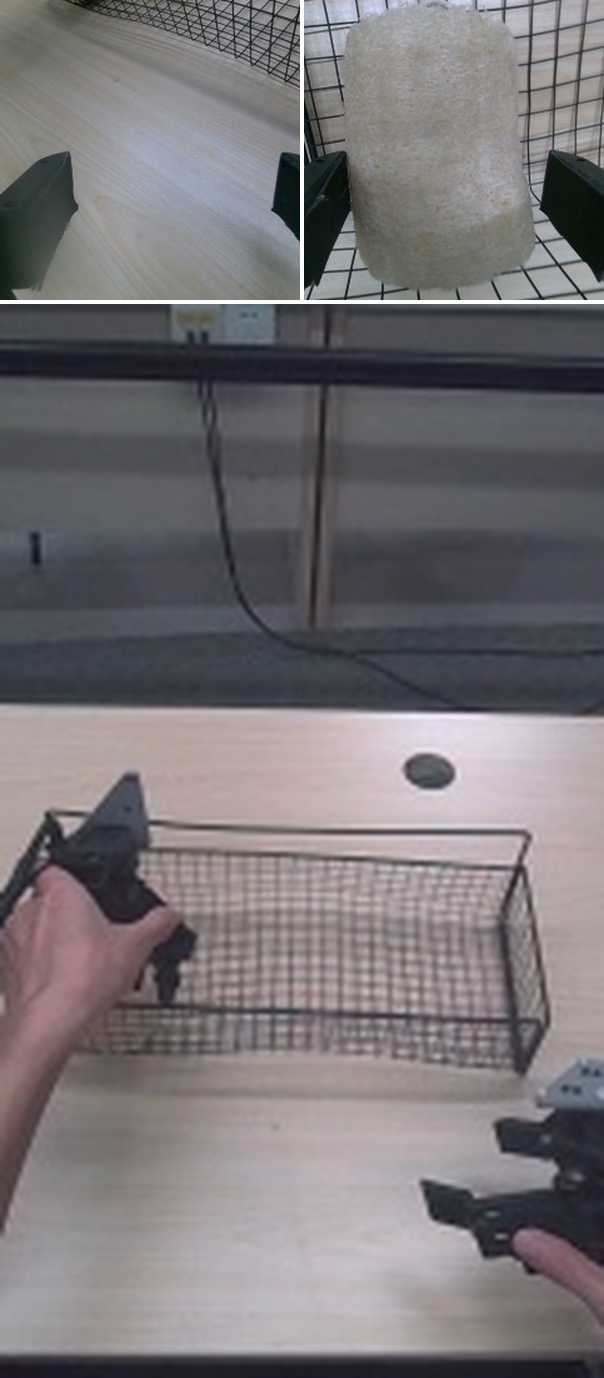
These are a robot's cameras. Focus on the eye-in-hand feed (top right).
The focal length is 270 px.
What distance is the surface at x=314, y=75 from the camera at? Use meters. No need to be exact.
0.12 m
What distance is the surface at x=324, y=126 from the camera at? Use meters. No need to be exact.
0.13 m
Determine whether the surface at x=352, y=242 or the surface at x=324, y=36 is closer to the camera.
The surface at x=324, y=36
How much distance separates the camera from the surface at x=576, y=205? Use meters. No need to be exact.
0.08 m
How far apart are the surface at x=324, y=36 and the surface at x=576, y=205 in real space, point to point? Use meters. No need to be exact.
0.12 m
